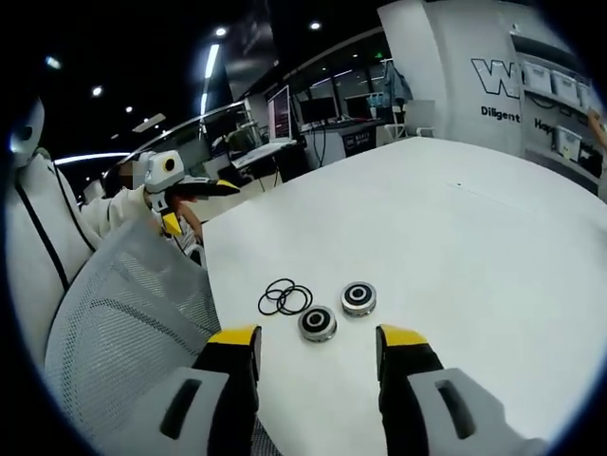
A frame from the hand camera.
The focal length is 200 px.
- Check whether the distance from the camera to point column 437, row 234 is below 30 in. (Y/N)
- Y
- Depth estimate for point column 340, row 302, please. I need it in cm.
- 23.9 cm
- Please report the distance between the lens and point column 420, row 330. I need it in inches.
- 6.9 in
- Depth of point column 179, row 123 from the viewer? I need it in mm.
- 4030 mm
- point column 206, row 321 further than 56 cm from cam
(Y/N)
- N
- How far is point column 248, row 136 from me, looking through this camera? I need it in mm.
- 3860 mm
